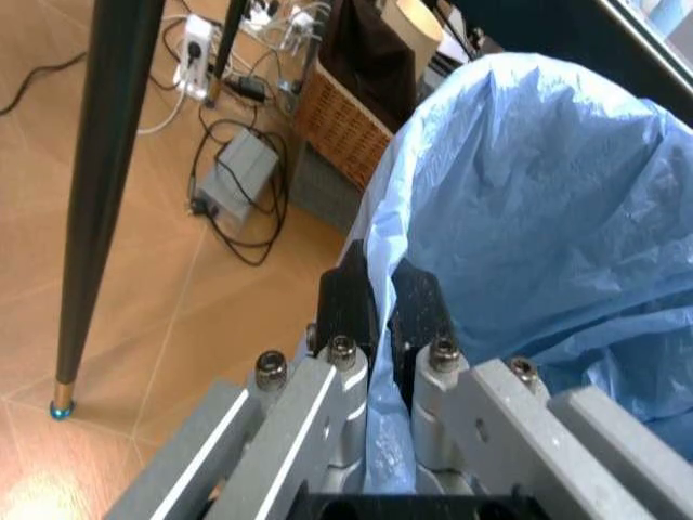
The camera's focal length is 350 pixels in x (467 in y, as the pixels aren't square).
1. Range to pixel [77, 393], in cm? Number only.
65.4
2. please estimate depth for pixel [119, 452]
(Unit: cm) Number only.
64.8
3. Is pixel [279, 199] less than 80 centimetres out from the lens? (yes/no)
No
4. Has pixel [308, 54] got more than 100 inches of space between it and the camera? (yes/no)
No
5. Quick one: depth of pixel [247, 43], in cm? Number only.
138.6
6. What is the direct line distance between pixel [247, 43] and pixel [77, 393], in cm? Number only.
111.6
